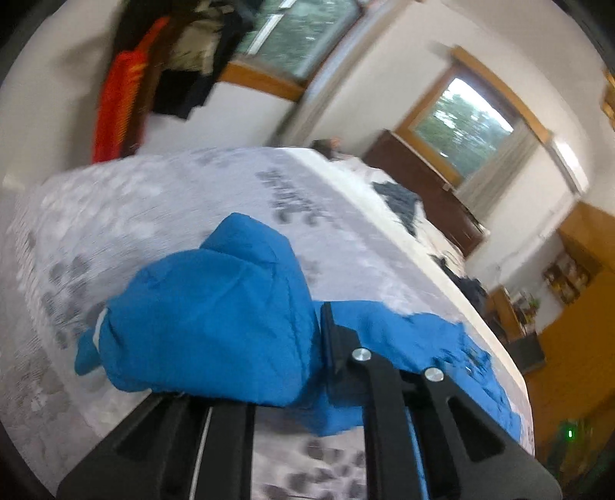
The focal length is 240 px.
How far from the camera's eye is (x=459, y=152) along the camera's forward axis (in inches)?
89.62

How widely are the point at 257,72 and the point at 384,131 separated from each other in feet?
6.072

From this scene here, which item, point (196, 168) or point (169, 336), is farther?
point (196, 168)

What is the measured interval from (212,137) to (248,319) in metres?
1.544

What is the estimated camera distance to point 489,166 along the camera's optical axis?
201.6 centimetres

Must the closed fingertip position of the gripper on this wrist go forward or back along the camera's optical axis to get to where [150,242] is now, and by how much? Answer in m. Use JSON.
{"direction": "forward", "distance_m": 0.095}

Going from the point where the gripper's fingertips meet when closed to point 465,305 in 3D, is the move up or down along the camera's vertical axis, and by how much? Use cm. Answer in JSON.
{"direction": "down", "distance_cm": 15.4}

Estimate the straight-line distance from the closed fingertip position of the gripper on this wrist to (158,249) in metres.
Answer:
0.200

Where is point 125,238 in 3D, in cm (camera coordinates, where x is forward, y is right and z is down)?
(20.6, -20.8, -1.7)

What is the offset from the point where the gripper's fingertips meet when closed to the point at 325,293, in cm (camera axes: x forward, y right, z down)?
(21.0, 2.3, 2.3)

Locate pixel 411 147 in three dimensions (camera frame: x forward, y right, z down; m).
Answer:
(2.429, 1.203, -1.253)

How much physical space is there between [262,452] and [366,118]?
304.9 cm

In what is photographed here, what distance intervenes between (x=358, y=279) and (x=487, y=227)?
290.1 centimetres

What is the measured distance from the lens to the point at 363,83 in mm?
2054

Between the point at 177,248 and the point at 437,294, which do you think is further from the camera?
the point at 437,294

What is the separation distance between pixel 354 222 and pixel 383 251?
10.1cm

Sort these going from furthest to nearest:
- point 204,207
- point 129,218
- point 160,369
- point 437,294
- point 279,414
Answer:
point 437,294 > point 204,207 > point 129,218 > point 279,414 > point 160,369

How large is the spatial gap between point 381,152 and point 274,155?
2.380 m

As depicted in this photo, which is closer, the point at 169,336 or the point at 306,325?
the point at 169,336

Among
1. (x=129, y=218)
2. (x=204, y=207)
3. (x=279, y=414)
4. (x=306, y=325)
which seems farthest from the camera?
(x=204, y=207)

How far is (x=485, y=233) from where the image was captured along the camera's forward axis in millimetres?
2329

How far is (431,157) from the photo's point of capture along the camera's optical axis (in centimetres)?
243.0

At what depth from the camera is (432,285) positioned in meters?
0.622

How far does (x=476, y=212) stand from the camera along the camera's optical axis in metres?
2.290

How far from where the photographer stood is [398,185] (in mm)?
2266

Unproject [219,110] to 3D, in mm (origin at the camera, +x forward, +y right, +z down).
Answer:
(1156, -543, -856)

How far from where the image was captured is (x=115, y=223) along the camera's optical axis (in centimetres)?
20.8
